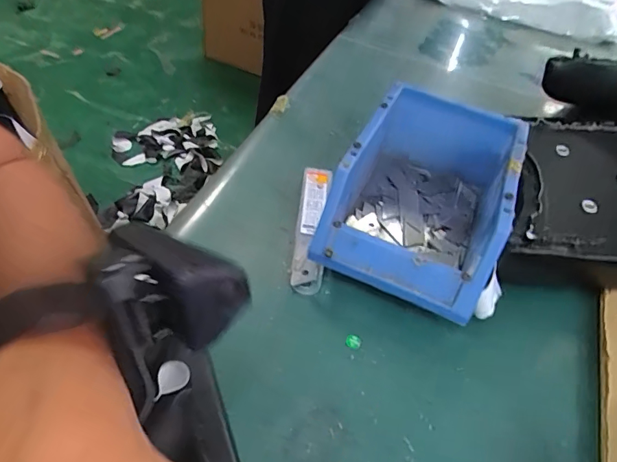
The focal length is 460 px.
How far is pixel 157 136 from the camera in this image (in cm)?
146.8

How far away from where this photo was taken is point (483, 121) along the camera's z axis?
14.94 inches

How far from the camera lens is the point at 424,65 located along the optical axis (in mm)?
605

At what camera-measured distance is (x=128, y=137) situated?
148.9cm

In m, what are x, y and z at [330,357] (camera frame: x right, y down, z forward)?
(0.015, 0.083, 0.300)

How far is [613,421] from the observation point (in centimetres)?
28.1

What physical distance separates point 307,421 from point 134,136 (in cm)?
140.0

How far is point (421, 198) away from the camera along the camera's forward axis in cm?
40.5

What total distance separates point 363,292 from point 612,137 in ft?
0.876

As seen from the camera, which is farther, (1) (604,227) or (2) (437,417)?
(1) (604,227)

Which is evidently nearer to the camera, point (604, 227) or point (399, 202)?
point (604, 227)

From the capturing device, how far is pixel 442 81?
0.636 metres

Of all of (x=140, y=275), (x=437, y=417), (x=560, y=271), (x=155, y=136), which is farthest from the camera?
(x=155, y=136)

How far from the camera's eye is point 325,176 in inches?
15.53

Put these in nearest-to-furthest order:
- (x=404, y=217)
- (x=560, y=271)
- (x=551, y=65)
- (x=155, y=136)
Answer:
(x=560, y=271) < (x=404, y=217) < (x=551, y=65) < (x=155, y=136)

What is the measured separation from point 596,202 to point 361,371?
0.738ft

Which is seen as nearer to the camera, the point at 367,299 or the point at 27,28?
the point at 367,299

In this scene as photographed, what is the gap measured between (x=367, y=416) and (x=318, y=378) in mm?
37

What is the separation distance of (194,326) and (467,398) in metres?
0.201

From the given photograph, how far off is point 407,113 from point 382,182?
0.063 m

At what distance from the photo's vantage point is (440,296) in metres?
0.302

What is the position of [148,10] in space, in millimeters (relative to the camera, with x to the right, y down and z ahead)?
(-717, -990, 2040)

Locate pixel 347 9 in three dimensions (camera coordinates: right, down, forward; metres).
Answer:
(0.054, -0.307, 0.631)
